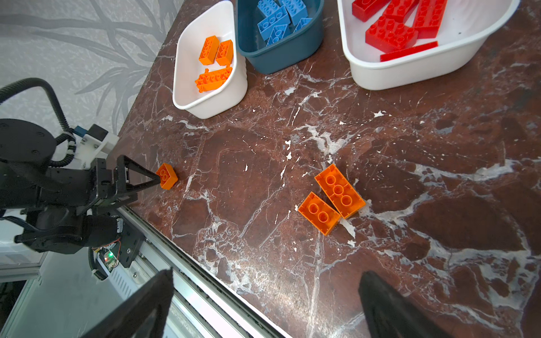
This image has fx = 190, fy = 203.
**Trimming the image upward from its lower edge, which of the orange brick @ (344, 197) or the blue brick @ (280, 29) is the first to be trimmed off?**
the orange brick

**If the robot's leftward approach in the camera view was meant to end in line with the blue brick @ (280, 29), which error did it make, stopped short or overshot?**
overshot

